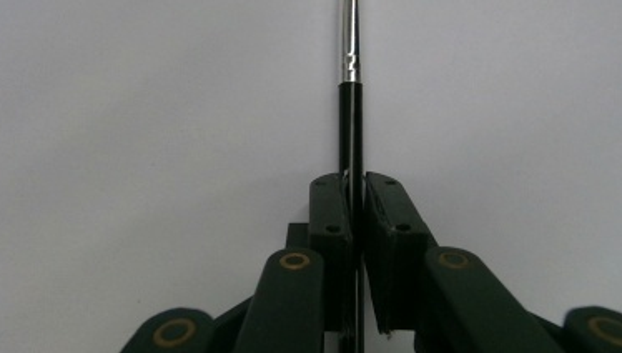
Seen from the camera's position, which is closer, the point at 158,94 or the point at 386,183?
the point at 386,183

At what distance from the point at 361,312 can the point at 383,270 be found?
2.6 centimetres

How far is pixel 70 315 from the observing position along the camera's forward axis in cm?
10.5

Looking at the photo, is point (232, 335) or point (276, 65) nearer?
point (232, 335)

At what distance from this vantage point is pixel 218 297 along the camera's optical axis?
107 millimetres

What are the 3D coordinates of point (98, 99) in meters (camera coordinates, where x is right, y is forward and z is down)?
(-0.068, 0.117, -0.025)

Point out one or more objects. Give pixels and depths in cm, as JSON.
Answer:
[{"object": "silver ferrule", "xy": [351, 52], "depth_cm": 12.0}]

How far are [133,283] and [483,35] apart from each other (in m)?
0.138

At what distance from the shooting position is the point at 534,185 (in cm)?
11.4

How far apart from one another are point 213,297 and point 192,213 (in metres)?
0.026

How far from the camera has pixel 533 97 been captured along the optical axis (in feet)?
0.392

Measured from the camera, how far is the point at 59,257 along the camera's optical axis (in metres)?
0.108

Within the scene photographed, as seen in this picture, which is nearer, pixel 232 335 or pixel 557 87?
pixel 232 335

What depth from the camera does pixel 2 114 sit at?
0.115 metres

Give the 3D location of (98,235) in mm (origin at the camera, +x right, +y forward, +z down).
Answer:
(-64, 109, 18)

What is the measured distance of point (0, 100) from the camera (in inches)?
4.57

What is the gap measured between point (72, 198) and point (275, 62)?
77 mm

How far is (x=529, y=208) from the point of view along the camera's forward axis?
113 mm
